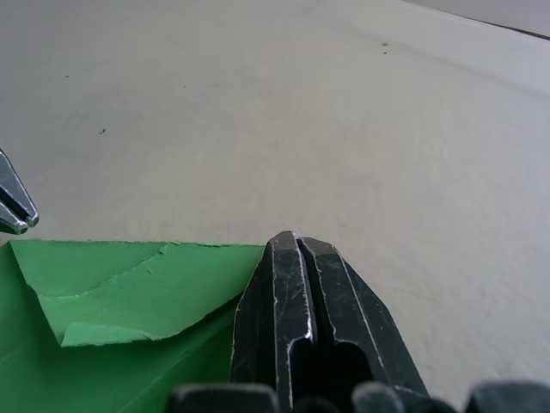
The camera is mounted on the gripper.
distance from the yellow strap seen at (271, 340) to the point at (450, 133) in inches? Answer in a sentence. I can't find the yellow strap in this picture.
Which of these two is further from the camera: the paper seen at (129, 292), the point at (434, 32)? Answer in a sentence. The point at (434, 32) is deeper.
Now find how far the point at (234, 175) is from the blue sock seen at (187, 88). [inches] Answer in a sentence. No blue sock in view, so I can't say.
